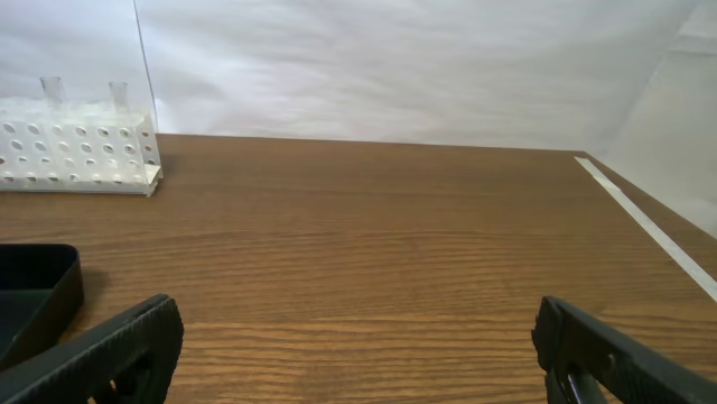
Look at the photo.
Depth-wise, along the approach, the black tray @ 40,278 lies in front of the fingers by 0.158 m.
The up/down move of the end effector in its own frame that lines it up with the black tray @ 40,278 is 0.122 m down.
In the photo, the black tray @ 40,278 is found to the left of the gripper.
